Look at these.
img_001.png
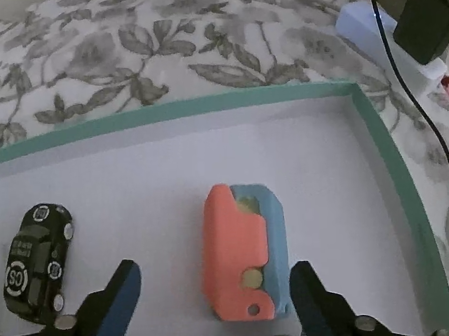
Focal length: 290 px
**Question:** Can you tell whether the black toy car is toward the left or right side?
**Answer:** Left

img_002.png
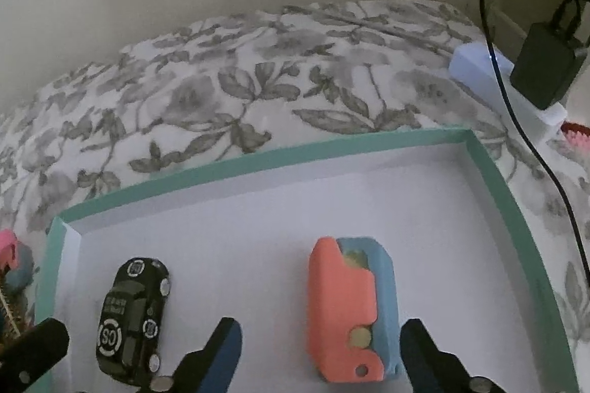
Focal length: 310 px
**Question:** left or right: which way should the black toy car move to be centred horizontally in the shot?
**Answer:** Right

